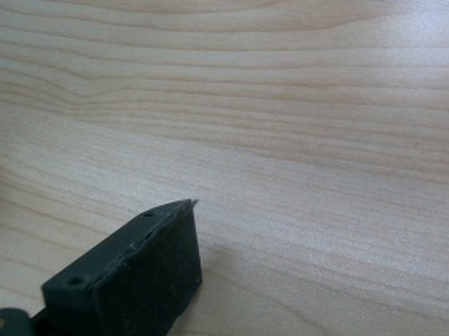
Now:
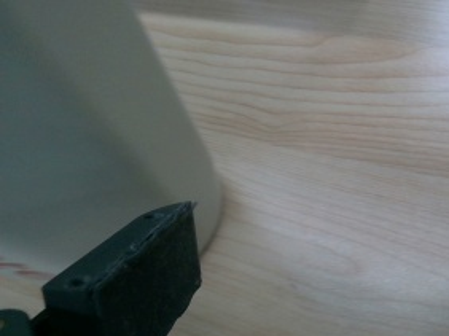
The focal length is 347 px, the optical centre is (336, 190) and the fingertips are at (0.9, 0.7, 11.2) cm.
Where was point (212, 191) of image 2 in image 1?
out of view
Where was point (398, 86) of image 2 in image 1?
[255, 43]
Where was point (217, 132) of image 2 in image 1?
[3, 103]
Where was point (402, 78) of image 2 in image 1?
[261, 33]
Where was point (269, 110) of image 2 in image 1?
[82, 74]
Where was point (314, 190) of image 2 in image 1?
[119, 181]
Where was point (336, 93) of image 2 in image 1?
[175, 51]
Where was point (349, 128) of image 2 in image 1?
[182, 97]
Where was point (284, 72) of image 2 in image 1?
[112, 24]
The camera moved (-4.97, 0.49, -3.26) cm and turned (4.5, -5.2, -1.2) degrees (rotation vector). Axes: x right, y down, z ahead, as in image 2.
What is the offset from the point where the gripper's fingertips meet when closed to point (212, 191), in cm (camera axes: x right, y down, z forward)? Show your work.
Match in image 1: out of view, so can't triangulate
Estimated depth ≈ 14.2 cm
Right of the camera = (x - centre x) · depth / focal length = (212 - 336) · 14.2 / 347 = -5.1 cm
Down from the camera = (y - centre y) · depth / focal length = (191 - 190) · 14.2 / 347 = 0.0 cm
Offset = (right, down, depth) - fingertips = (-5.1, 0.0, 14.2) - (0.9, 0.7, 11.2) = (-6.0, -0.7, 3.0) cm
If I closed now, would that point be between the fingertips? no
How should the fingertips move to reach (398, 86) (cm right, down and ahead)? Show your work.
Match in image 1: (255, 43)
Lens distortion: small
Corrected for the turn = (255, 43) rotated by (-4.5, 5.2, 1.2) degrees = (292, 75)
Disparity in x = 292 - 398 = -106 px
Pixels from centre = 292 - 336 = -44 px
Depth = (focal length · move right - pixels from centre · move ahead) / disparity = (347 · (-4.97) - (-44) · (-3.26)) / (-106) = (-1724.59 - 143.44) / (-106) = -1868.03 / (-106) = 17.6 cm
Right of the camera = (x - centre x) · depth / focal length = (398 - 336) · 17.6 / 347 = 3.1 cm
Down from the camera = (y - centre y) · depth / focal length = (86 - 190) · 17.6 / 347 = -5.3 cm
Offset = (right, down, depth) - fingertips = (3.1, -5.3, 17.6) - (0.9, 0.7, 11.2) = (2.2, -6.0, 6.4) cm
If I closed now, would that point be between the fingertips? no
